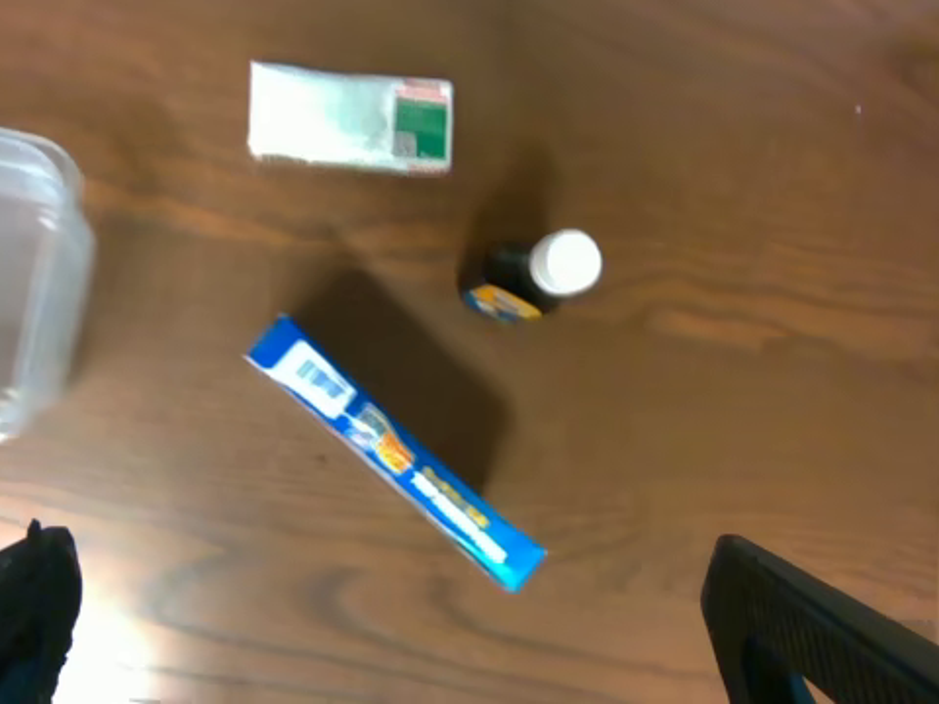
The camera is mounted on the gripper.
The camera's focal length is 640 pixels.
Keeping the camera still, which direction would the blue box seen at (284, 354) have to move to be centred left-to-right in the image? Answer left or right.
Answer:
right
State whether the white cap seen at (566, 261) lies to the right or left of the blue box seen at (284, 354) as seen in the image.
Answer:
right
